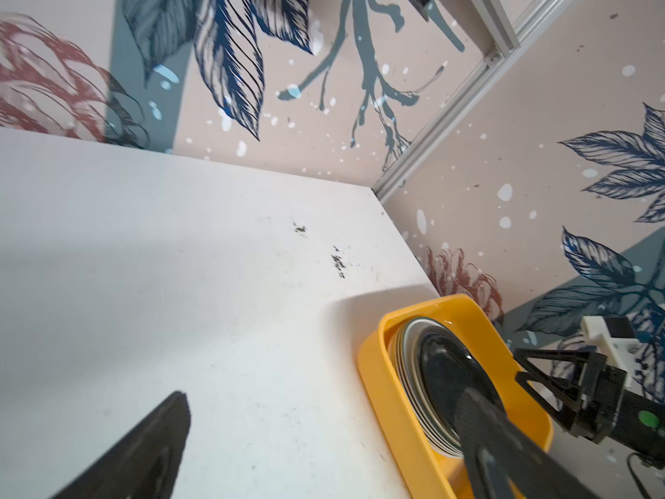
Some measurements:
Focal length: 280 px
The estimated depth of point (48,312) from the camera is 236 millimetres.
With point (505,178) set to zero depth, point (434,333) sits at -166 millimetres.
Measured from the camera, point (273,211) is 492 millimetres away.
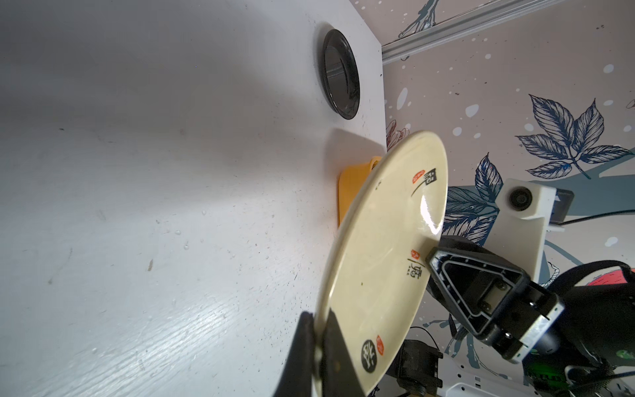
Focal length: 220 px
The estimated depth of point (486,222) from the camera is 641 millimetres.
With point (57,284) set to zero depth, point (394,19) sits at 478 millimetres.
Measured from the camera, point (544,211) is 192 millimetres away.
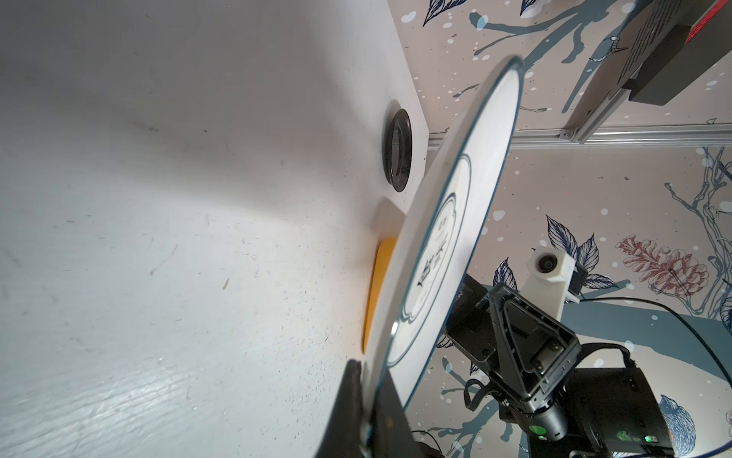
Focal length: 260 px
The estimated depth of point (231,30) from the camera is 177 millimetres.
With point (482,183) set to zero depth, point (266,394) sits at 101 millimetres.
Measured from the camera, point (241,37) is 185 millimetres away.
